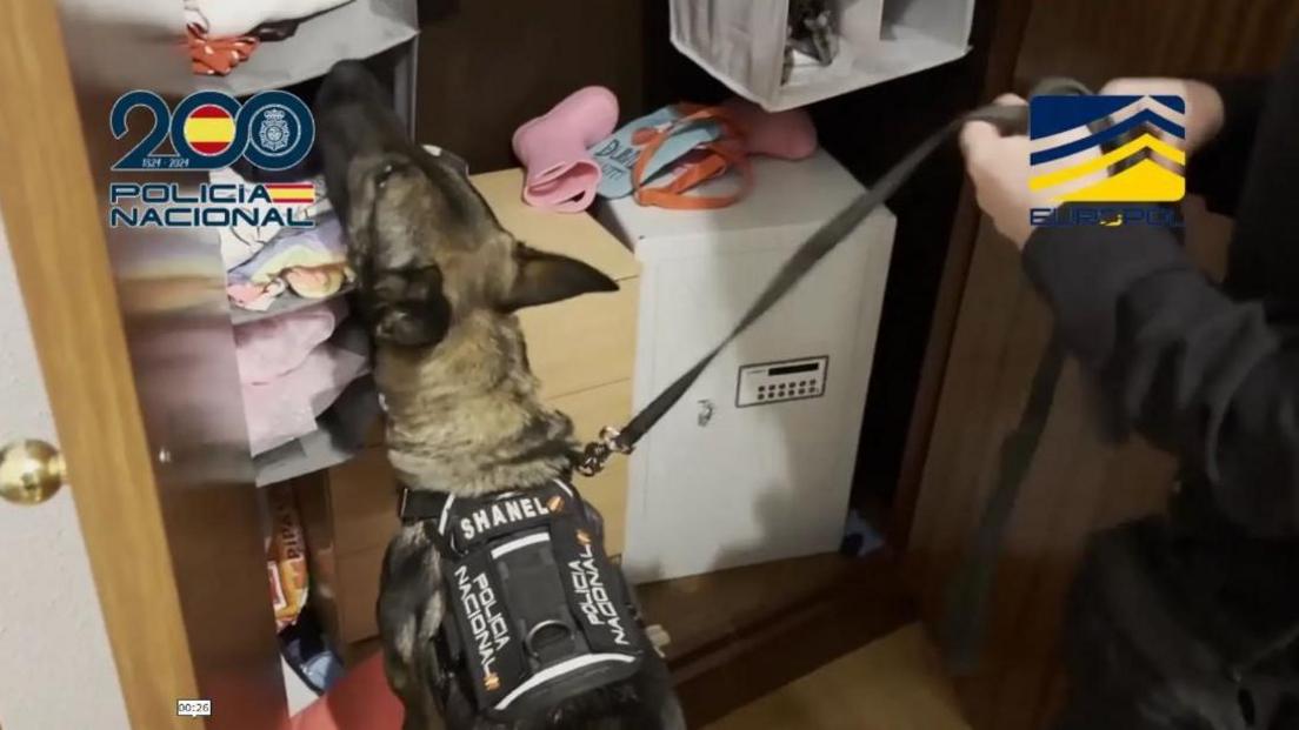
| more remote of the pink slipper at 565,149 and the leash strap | The pink slipper |
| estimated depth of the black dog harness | 1.76 m |
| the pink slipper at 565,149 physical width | 0.11 m |
